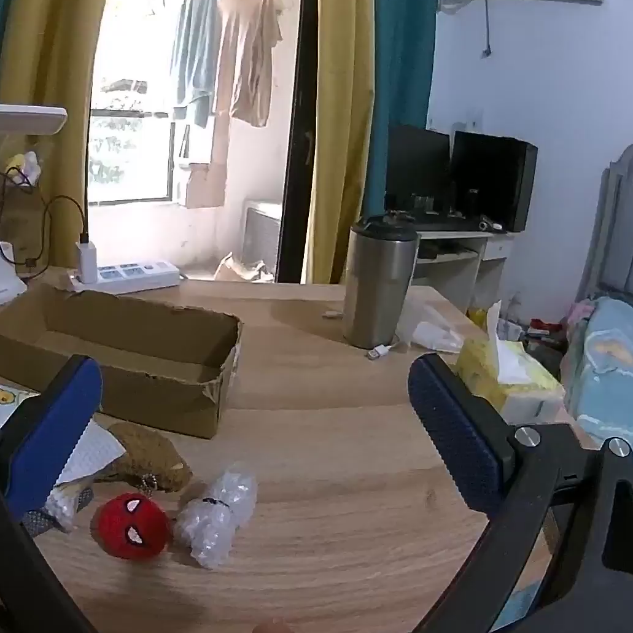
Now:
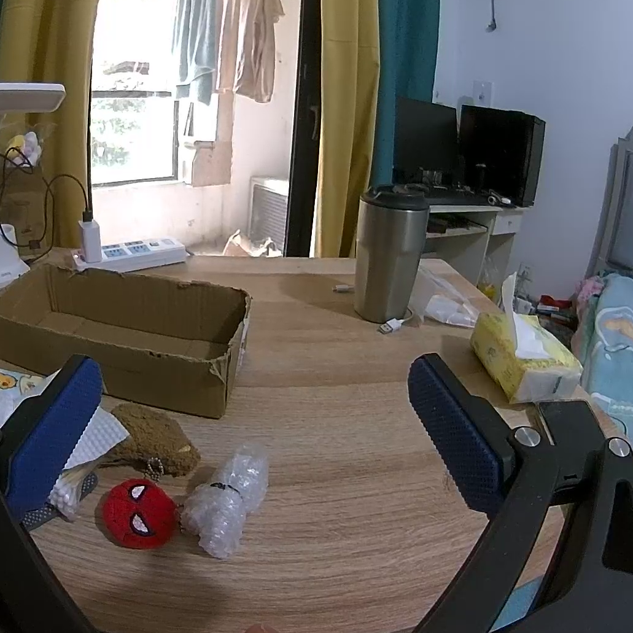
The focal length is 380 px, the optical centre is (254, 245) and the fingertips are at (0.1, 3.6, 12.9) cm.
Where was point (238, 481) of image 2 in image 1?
[229, 496]
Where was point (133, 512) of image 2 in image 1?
[128, 524]
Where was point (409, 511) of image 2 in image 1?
[390, 528]
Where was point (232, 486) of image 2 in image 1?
[223, 501]
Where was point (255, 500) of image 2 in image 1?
[245, 514]
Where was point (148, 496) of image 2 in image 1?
[143, 509]
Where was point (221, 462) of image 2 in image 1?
[212, 479]
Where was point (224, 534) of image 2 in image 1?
[214, 546]
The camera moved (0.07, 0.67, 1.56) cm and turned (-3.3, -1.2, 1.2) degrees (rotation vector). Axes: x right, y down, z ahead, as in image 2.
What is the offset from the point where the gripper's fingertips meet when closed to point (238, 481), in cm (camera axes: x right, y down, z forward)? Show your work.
Same point in image 1: (229, 496)
Lens distortion: too large to triangulate
Estimated depth ≈ 19.7 cm
Right of the camera ≈ -1.0 cm
Down from the camera ≈ 14.2 cm
From the fingertips = (right, down, depth) − fingertips = (-1.0, 14.2, 19.7) − (0.1, 3.6, 12.9) = (-1.1, 10.6, 6.8) cm
Is that point where the fingertips would close? no
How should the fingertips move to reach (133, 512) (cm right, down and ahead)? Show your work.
Same point in image 1: (128, 524)
Lens distortion: too large to triangulate
Estimated depth ≈ 17.8 cm
Right of the camera ≈ -7.3 cm
Down from the camera ≈ 16.1 cm
From the fingertips = (right, down, depth) − fingertips = (-7.3, 16.1, 17.8) − (0.1, 3.6, 12.9) = (-7.4, 12.5, 4.9) cm
Is that point where the fingertips would close? no
